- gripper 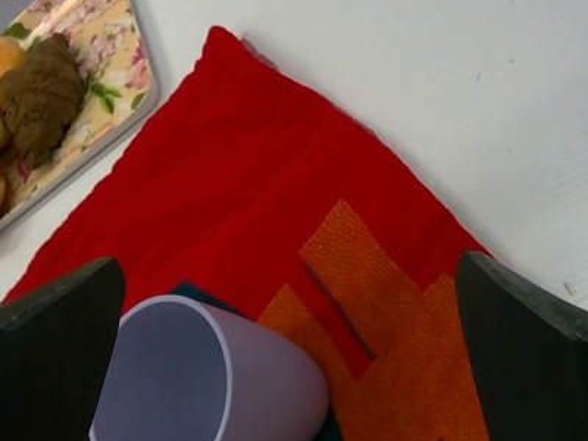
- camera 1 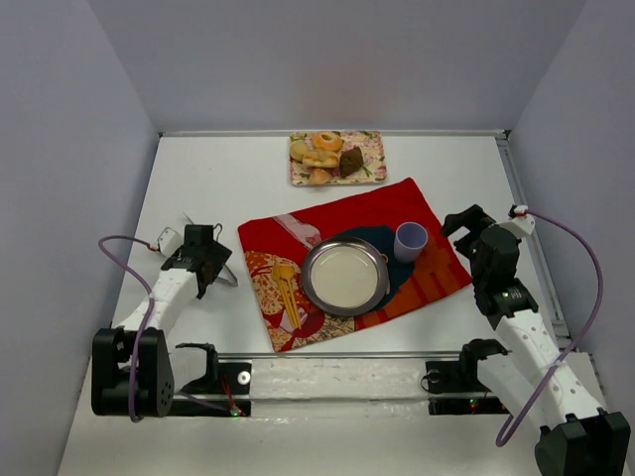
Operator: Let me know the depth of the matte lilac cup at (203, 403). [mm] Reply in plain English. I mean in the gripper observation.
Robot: That's 297 millimetres.
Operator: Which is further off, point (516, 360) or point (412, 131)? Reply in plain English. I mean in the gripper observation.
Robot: That would be point (412, 131).
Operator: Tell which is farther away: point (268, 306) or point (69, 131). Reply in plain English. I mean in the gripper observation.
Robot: Probably point (69, 131).
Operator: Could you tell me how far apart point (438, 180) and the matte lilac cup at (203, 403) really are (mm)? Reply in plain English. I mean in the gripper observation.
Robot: I get 169 millimetres.
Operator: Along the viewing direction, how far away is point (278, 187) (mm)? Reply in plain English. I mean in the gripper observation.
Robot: Roughly 359 millimetres.
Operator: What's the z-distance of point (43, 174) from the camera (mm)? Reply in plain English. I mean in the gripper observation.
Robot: It's about 499 millimetres away.
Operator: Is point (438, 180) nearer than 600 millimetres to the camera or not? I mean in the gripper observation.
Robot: yes
